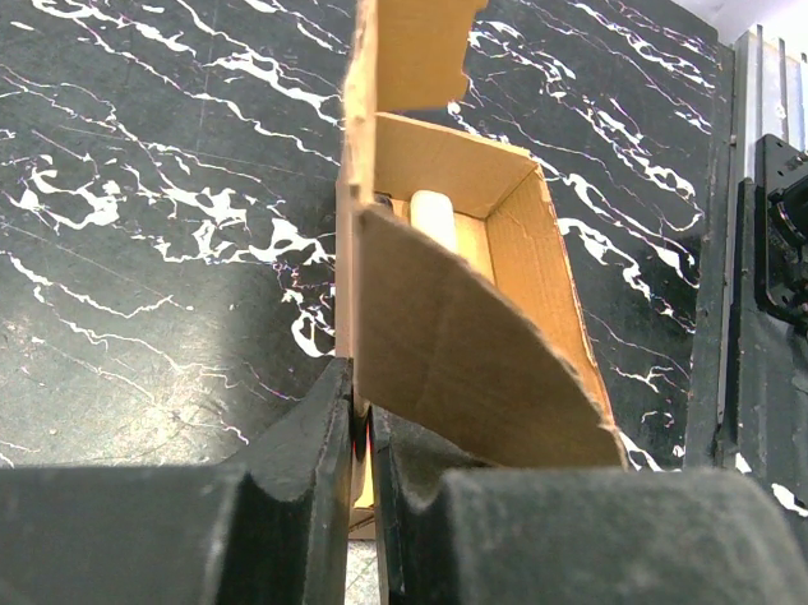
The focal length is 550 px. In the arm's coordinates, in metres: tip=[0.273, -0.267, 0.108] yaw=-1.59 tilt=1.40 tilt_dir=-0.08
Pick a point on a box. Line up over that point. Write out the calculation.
Box: pixel (460, 329)
Going straight down, the gripper lands at: (289, 453)
Error right in the picture ≈ -0.010 m, after correcting for the viewing angle (in raw pixels, the point is right of the landing spot)
Error up in the picture ≈ -0.024 m, after correcting for the viewing angle (in raw pixels, the point is above the landing spot)
Picture right, in the arm's axes = (cos(yaw), sin(yaw)) = (cos(-1.59), sin(-1.59)) = (-0.019, -1.000)
Picture up, in the arm's axes = (-sin(yaw), cos(yaw)) = (1.000, -0.019)
Move = error right · picture right + error up · picture up = -0.010 · (-0.019, -1.000) + (-0.024) · (1.000, -0.019) = (-0.024, 0.010) m
Goal = tip + move = (0.273, -0.267) + (-0.024, 0.010) = (0.249, -0.257) m
Distance to move = √((-0.024)² + 0.010²) = 0.026 m
Lined up before the move (within 0.02 m)? 0.026 ≥ 0.02, so no
